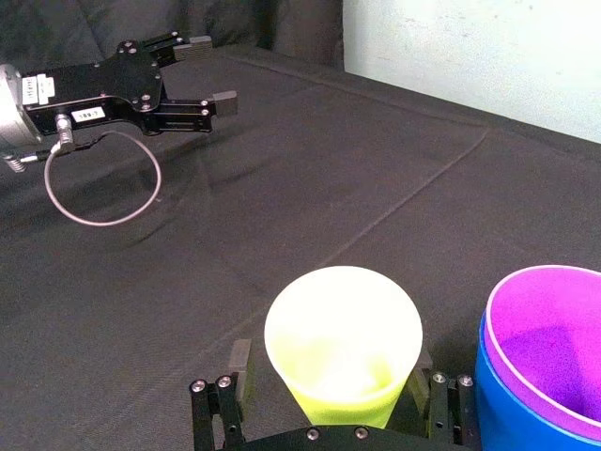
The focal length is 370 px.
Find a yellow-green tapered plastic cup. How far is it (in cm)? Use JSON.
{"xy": [343, 326], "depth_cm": 18.5}
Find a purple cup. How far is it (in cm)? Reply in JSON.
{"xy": [543, 309], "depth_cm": 16.3}
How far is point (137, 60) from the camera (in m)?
0.294
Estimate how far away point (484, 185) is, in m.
0.337
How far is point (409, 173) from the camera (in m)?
0.363
